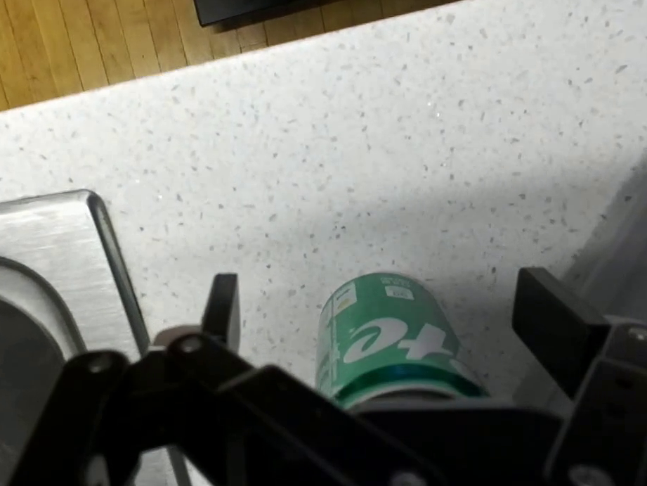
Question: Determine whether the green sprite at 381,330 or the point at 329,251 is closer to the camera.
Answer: the green sprite at 381,330

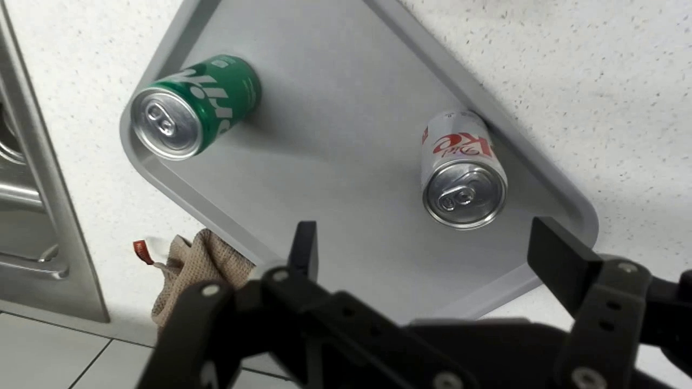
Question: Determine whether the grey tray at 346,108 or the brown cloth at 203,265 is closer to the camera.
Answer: the grey tray

